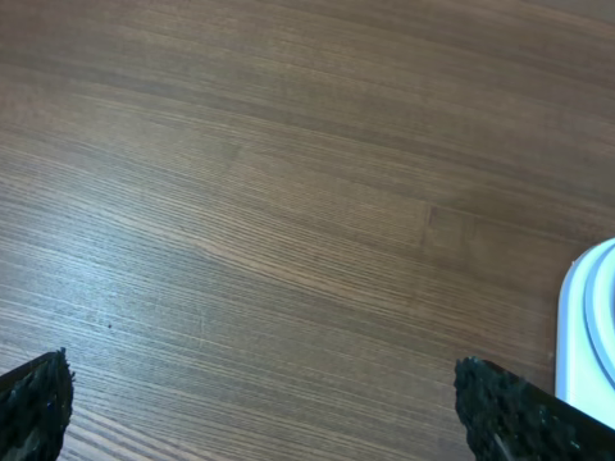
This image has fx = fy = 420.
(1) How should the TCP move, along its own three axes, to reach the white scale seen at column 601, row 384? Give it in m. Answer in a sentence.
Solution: The gripper-frame move from the fingertips to the white scale seen at column 601, row 384 is 0.211 metres to the right, 0.132 metres down and 0.123 metres forward.
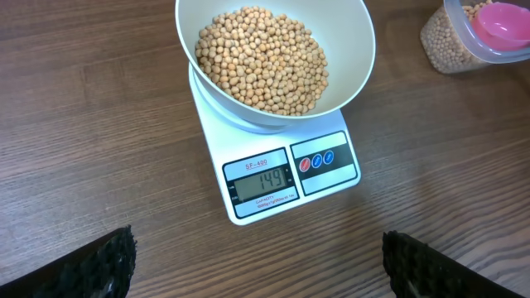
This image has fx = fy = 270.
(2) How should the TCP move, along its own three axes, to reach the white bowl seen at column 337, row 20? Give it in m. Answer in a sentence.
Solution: The gripper-frame move from the fingertips to the white bowl seen at column 337, row 20 is 0.071 metres to the right, 0.071 metres up and 0.223 metres forward.
